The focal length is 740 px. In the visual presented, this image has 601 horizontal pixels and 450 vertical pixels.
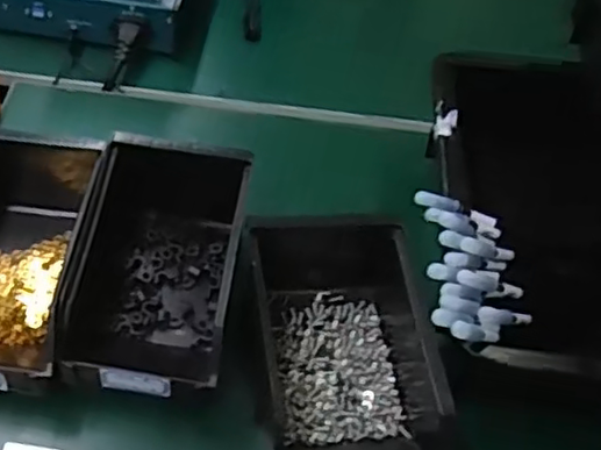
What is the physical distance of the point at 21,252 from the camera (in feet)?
1.731

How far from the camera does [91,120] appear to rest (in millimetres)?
647

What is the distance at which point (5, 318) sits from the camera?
0.490m

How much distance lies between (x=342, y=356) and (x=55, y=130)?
0.318 meters

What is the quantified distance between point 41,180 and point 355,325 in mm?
266

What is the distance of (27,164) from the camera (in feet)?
1.826

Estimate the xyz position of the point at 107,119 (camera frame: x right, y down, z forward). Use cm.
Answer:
(-17.5, -9.6, 65.4)

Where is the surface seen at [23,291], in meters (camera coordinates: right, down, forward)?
(-0.199, 0.048, 0.513)

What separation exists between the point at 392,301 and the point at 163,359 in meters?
0.168

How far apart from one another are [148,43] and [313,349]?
337mm

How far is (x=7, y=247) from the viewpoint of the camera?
1.792 feet

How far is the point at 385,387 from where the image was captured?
1.644ft

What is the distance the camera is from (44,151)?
56.2cm

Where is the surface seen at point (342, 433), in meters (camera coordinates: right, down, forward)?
(0.025, 0.131, 0.474)

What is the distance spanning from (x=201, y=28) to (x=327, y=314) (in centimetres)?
34.8

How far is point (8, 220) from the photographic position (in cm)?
55.3

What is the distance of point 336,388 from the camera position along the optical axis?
1.630ft

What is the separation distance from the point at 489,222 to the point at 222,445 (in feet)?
0.755
